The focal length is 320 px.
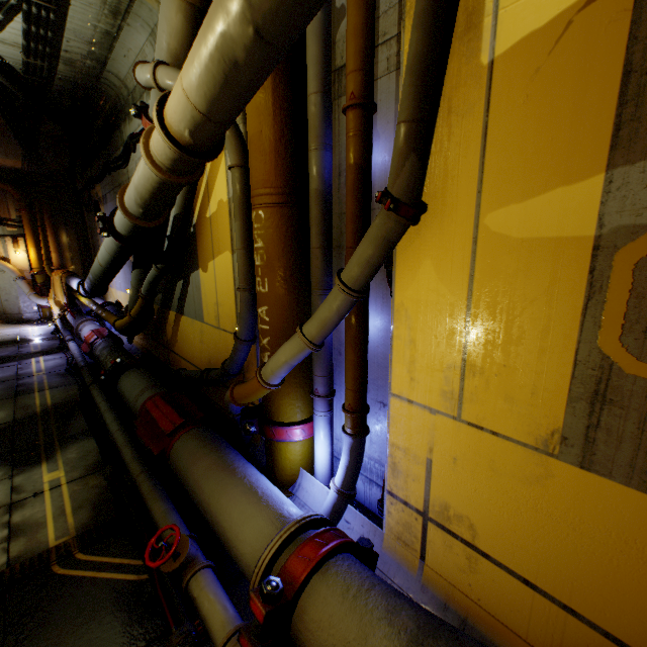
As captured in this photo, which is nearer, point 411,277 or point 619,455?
point 619,455

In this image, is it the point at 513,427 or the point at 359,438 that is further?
the point at 359,438

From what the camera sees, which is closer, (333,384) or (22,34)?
(333,384)

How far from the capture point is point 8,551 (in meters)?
3.67

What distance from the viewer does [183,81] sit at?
250 cm

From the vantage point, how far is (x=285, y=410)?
164 inches

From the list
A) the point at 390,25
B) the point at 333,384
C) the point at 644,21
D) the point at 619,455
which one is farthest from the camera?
the point at 333,384

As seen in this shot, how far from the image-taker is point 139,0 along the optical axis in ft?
16.7

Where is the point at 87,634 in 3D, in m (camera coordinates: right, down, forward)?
(-2.09, 2.75, 2.86)

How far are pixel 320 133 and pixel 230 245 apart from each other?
88.0 inches

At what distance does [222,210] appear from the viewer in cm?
491

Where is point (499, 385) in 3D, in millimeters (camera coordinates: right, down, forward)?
(1246, 439, 2285)

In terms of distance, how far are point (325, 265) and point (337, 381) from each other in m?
1.57

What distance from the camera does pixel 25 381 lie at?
335 inches

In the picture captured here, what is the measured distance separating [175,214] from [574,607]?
6.35 metres

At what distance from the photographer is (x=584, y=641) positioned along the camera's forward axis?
7.01 ft

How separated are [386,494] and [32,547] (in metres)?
4.08

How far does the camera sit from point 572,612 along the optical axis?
2.16m

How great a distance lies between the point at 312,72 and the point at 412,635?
4604mm

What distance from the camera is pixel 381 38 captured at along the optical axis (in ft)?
9.94

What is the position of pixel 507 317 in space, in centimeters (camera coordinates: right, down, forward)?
(124, -4, 218)

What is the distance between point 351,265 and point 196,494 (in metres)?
3.26

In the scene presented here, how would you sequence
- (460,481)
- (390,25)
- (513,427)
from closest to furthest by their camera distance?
(513,427)
(460,481)
(390,25)
